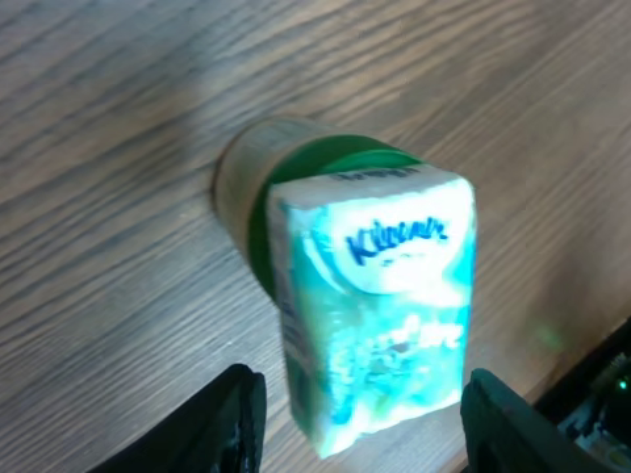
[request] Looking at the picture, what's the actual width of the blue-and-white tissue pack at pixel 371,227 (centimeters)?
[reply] The real-world width of the blue-and-white tissue pack at pixel 371,227 is close to 5.4 centimeters.
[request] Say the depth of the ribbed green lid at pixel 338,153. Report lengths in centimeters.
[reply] The ribbed green lid at pixel 338,153 has a depth from the camera of 12.1 centimeters.
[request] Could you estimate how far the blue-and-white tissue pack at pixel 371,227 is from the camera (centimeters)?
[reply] The range from the camera to the blue-and-white tissue pack at pixel 371,227 is 10.1 centimeters.
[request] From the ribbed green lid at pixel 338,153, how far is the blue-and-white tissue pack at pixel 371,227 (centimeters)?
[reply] The ribbed green lid at pixel 338,153 and the blue-and-white tissue pack at pixel 371,227 sit about 3.1 centimeters from each other.
